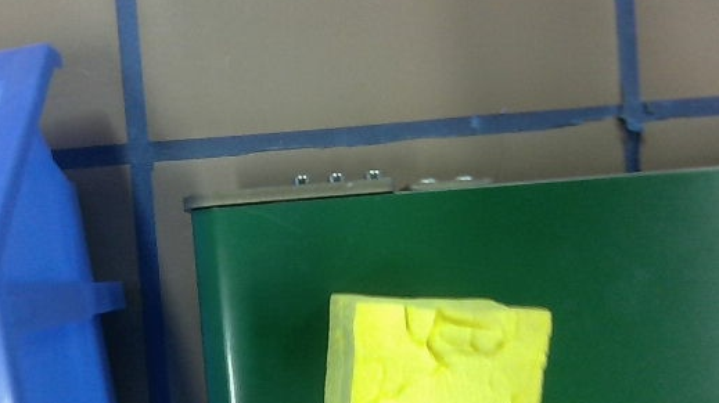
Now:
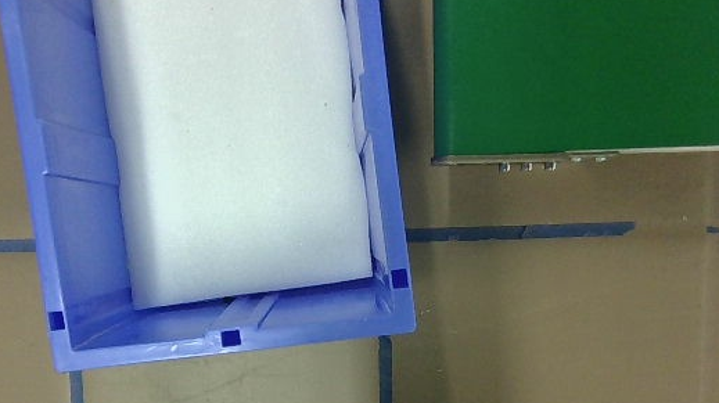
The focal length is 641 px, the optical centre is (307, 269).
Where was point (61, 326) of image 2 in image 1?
out of view
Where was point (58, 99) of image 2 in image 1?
out of view
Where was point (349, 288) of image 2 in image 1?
out of view
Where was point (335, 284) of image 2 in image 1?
out of view
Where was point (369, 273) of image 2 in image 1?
out of view
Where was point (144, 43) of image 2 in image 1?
out of view
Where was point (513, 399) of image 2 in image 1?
out of view
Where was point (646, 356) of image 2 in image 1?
out of view
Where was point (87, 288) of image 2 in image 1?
out of view
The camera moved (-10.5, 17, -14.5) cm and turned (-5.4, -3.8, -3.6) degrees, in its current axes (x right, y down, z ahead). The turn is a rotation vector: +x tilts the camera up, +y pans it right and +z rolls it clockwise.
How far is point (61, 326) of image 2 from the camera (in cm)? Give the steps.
In image 1: out of view, so can't triangulate
Estimated depth ≈ 34.8 cm
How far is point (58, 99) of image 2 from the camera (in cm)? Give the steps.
In image 1: out of view, so can't triangulate
Estimated depth ≈ 37.8 cm
